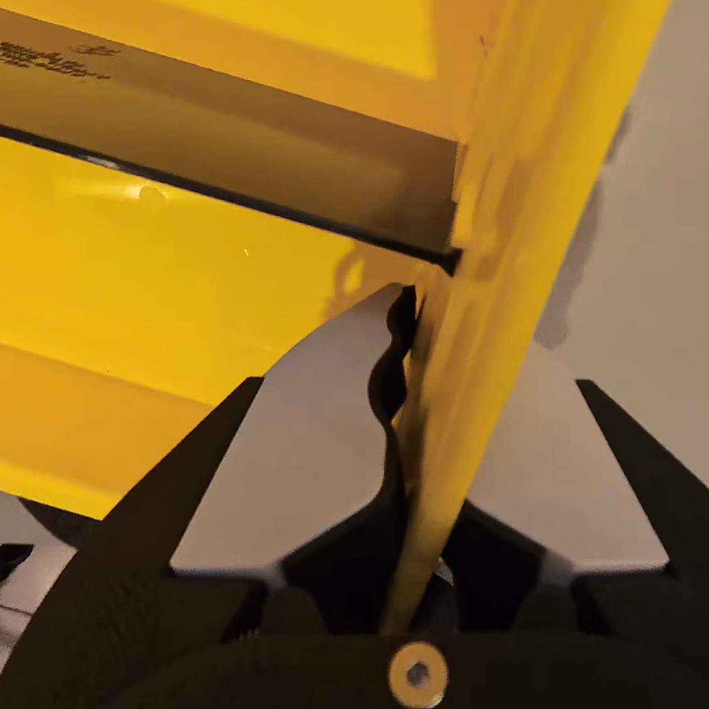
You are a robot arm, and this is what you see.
In this picture, how far from the camera is the black divider near column 151, row 173?
The black divider near column 151, row 173 sits 9.4 cm from the camera.

In this picture, how far from the camera is the point at column 416, row 412?
The point at column 416, row 412 sits 9.9 cm from the camera.

In this picture, how far from the camera is the point at column 141, row 29?
The point at column 141, row 29 sits 14.1 cm from the camera.

In this picture, how far from the camera is the point at column 392, row 184?
The point at column 392, row 184 sits 10.3 cm from the camera.

In this picture, how far from the camera is the point at column 454, row 45?
The point at column 454, row 45 sits 12.0 cm from the camera.

